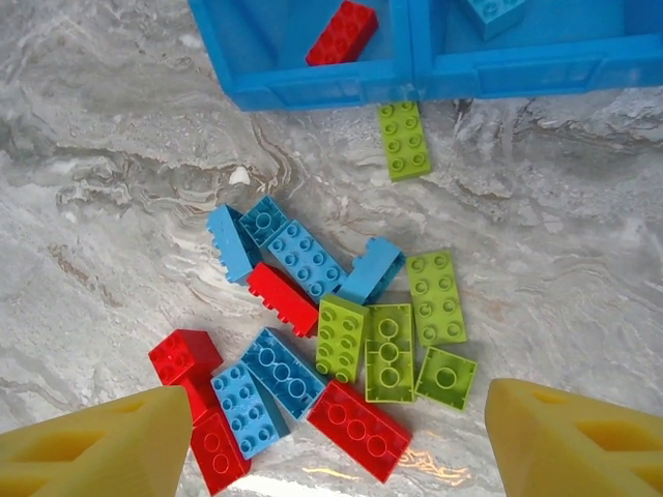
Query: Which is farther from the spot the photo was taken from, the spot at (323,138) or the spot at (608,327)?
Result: That would be the spot at (323,138).
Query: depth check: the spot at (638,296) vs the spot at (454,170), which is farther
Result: Looks like the spot at (454,170).
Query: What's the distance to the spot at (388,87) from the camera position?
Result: Roughly 0.292 m.
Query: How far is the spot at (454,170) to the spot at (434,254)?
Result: Straight line: 0.069 m.
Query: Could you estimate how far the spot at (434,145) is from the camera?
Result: I'd estimate 0.316 m.
